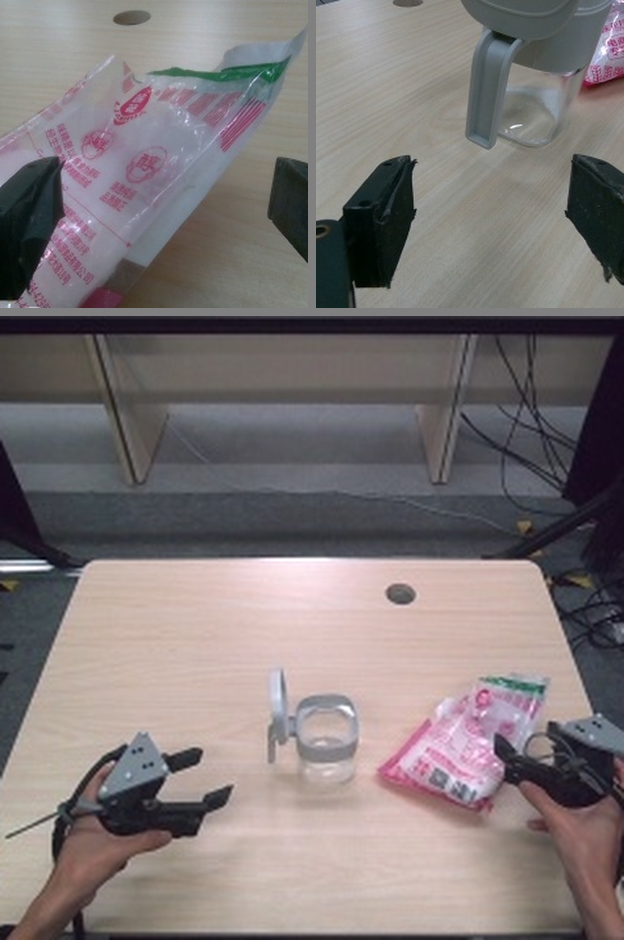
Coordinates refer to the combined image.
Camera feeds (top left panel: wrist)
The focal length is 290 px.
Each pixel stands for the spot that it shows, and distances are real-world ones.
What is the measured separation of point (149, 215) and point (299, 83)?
0.216 metres

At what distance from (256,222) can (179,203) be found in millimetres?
83

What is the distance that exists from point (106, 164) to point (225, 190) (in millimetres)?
84

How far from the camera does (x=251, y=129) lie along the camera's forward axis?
4.42 inches

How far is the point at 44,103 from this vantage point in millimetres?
252

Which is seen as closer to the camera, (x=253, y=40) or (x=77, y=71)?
(x=77, y=71)

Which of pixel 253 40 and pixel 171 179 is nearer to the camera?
pixel 171 179

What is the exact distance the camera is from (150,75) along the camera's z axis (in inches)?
6.74

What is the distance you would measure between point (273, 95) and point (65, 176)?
0.099 meters

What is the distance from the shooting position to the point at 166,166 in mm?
113

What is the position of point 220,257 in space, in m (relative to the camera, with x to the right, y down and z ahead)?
(0.035, 0.055, 0.152)

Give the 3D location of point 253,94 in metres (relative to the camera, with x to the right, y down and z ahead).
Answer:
(0.041, -0.025, 0.120)

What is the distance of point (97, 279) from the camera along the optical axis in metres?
0.094

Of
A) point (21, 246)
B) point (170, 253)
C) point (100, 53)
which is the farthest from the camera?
point (100, 53)

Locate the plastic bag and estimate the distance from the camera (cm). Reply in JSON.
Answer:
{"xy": [124, 171], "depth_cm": 12.3}

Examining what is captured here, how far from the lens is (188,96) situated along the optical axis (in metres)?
0.138

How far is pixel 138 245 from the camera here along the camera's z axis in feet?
0.320

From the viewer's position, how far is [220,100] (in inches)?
4.97
